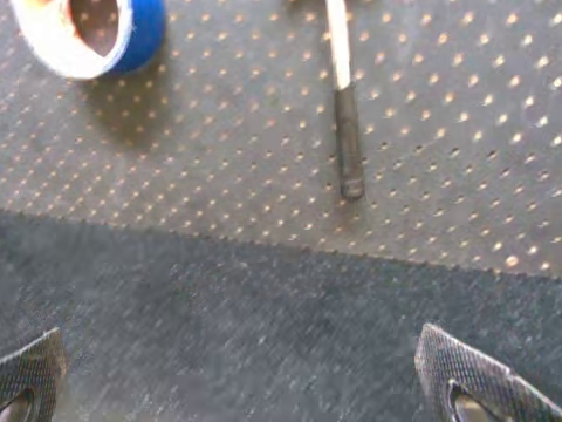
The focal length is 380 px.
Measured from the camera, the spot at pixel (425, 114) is 0.292 m away.
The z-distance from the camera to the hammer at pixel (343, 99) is 0.294 m.
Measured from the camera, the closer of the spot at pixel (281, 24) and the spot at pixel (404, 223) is the spot at pixel (281, 24).
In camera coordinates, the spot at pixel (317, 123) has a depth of 0.306 m.
